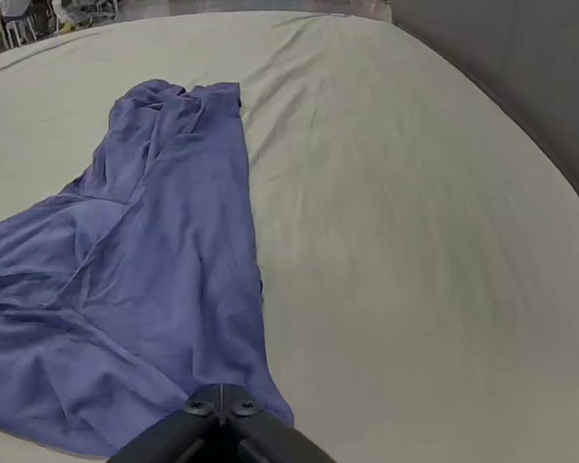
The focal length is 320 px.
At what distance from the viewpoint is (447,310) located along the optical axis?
0.262 m

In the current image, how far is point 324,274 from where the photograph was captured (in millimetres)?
275

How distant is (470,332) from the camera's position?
249 mm

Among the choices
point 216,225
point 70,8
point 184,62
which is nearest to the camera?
point 216,225

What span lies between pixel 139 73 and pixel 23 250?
0.473 metres

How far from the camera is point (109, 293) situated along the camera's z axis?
23.1cm

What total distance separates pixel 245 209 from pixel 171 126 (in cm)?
16.8

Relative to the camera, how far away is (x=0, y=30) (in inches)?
111.77

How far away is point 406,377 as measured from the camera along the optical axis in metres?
0.220

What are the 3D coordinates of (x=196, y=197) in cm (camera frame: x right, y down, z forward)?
(-9.1, -3.4, 30.8)

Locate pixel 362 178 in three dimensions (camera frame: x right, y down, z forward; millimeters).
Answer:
(86, -60, 367)

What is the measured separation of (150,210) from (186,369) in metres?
0.158

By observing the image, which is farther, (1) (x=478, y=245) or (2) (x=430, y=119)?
(2) (x=430, y=119)

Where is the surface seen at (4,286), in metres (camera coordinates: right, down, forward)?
(-0.258, 0.050, 0.213)

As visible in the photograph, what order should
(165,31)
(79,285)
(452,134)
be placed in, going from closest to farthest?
(79,285)
(452,134)
(165,31)

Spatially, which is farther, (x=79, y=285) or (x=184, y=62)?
(x=184, y=62)

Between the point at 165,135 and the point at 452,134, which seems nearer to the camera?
the point at 165,135

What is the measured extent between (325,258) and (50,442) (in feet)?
0.875

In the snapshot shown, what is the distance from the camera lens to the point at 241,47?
0.675 meters

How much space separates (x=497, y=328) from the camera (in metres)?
0.253

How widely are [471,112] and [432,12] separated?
1.618ft

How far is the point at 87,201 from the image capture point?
0.291 m

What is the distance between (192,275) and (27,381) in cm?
15.9
